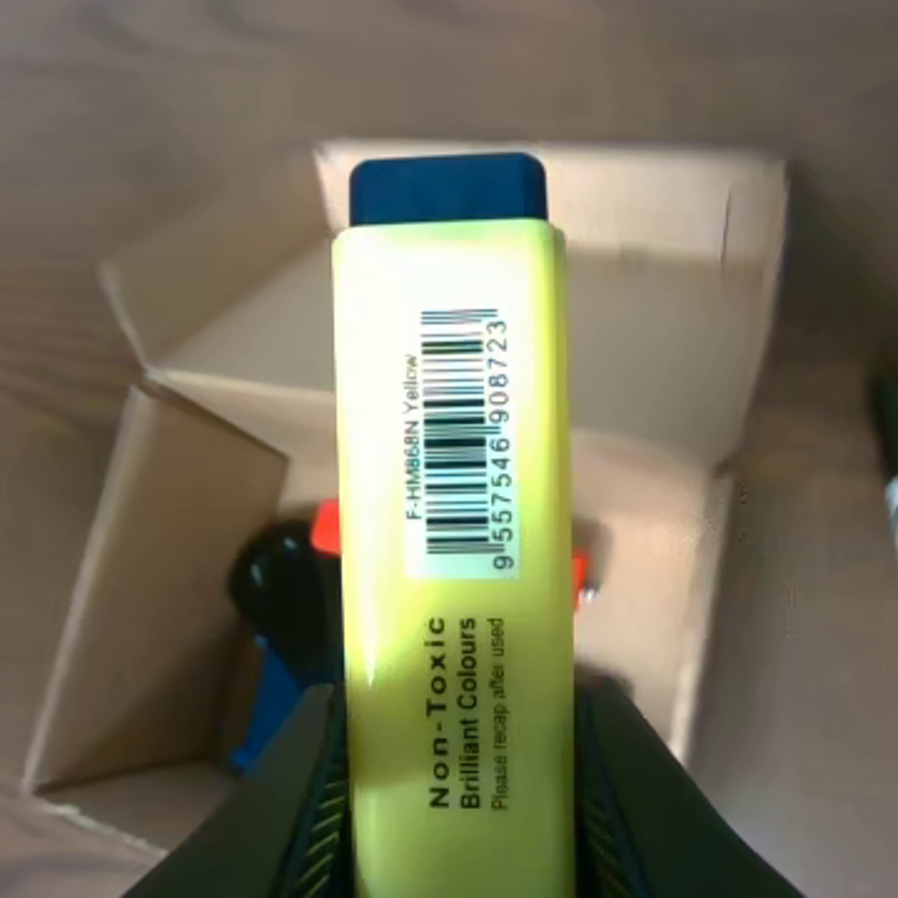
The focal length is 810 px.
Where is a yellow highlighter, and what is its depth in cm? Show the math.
Location: (447, 250)
Opposite edges: (343, 531), (570, 524)
Apparent size = √((570 − 343)² + (531 − 524)²) = 227 px
Real size ≈ 2.2 cm
Distance from the camera = focal length × real size ÷ apparent size = 810 × 2.2 ÷ 227 = 7.9 cm
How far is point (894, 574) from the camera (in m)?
0.286
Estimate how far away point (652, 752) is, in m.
0.075
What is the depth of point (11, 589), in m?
0.384
